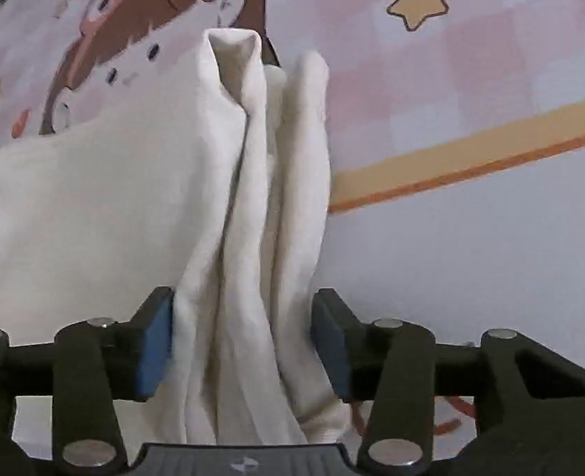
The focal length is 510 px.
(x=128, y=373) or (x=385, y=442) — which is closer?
(x=385, y=442)

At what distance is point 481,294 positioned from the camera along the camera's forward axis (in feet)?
0.475

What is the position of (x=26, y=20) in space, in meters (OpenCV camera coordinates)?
(-0.252, -0.203, 0.419)

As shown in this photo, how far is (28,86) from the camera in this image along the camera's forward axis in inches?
14.37

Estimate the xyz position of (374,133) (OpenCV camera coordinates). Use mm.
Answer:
(29, -36, 178)

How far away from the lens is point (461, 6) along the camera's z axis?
6.66 inches

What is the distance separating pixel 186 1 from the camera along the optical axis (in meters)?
0.266

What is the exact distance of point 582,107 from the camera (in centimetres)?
13.8

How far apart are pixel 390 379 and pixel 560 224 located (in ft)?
0.286

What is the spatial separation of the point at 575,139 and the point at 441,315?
66 millimetres

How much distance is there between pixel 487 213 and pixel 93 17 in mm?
307

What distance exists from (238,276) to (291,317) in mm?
19

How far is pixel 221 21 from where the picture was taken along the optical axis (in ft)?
0.796

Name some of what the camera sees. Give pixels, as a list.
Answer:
- garment (119, 188)

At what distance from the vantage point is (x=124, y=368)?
3.61 inches

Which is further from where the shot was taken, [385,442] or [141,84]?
[141,84]

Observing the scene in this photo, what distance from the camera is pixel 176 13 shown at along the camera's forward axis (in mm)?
268

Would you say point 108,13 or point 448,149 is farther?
point 108,13
